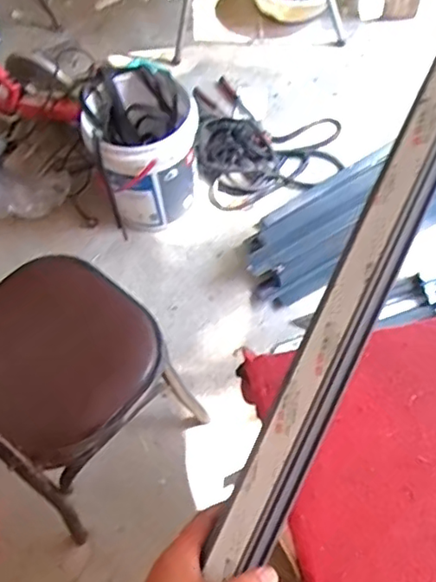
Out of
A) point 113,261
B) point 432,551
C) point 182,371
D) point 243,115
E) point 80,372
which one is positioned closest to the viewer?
point 432,551

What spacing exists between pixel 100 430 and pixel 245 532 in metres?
0.66

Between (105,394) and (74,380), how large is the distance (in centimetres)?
7.1

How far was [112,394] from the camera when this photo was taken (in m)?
1.14

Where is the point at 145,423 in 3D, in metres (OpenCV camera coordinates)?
(-0.183, 0.334, 1.513)

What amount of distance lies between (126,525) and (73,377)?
482mm

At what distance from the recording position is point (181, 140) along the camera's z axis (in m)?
1.62

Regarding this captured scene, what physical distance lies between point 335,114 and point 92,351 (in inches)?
55.09

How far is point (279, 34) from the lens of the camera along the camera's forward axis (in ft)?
8.07

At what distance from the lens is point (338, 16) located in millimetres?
2305

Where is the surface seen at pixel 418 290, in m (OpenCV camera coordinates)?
(0.565, -0.001, 1.678)

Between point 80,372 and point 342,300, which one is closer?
point 342,300

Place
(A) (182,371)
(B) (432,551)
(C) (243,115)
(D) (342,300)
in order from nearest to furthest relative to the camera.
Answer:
(D) (342,300) → (B) (432,551) → (A) (182,371) → (C) (243,115)

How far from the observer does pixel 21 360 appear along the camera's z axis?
1.19 meters

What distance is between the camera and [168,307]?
1739 mm

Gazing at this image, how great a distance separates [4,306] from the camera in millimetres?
1222

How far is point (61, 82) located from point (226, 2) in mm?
911

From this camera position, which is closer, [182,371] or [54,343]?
[54,343]

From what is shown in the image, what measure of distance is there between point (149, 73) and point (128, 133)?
0.20 meters

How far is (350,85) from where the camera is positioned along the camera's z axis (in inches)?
88.06

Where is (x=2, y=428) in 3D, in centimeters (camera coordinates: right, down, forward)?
(-42.0, 26.7, 116.5)

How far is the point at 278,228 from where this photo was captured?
1.70 meters

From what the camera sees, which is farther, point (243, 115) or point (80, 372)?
point (243, 115)
